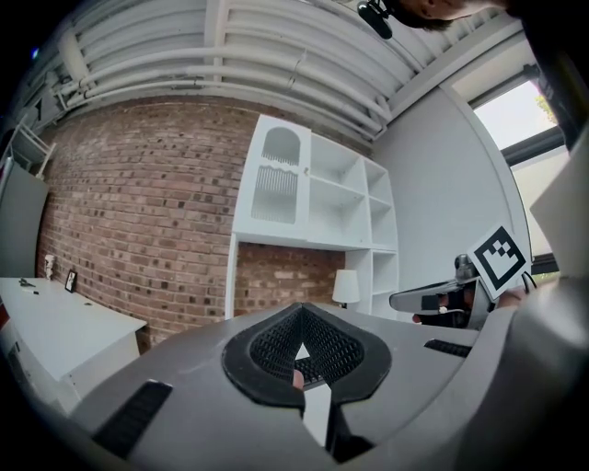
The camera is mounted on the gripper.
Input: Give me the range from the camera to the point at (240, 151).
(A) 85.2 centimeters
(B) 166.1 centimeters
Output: A
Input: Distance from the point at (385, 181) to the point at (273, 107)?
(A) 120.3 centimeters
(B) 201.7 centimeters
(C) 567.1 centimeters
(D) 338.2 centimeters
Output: A
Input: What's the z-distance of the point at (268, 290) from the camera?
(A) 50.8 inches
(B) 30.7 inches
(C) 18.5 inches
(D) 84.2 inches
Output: B
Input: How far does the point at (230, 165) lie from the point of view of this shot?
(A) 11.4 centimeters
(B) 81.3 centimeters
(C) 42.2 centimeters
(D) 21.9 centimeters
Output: B
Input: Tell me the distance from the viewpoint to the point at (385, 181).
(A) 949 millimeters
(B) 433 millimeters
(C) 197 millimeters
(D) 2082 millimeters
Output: A
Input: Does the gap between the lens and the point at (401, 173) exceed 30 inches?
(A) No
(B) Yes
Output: B
